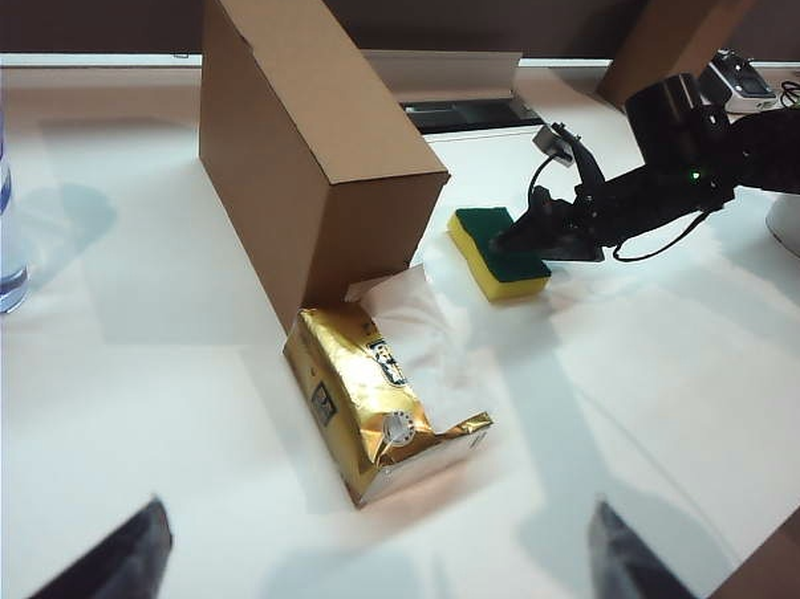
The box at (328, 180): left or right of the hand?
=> Left, no doubt.
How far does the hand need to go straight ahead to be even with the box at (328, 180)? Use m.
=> That'd be 0.285m.
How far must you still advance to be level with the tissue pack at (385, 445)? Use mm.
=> 226mm.
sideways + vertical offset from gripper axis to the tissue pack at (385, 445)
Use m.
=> It's 0.026m left and 0.203m down in the gripper's frame.
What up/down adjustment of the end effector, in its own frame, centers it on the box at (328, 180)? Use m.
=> The up/down offset of the box at (328, 180) from the tool axis, in the gripper frame, is 0.044m down.
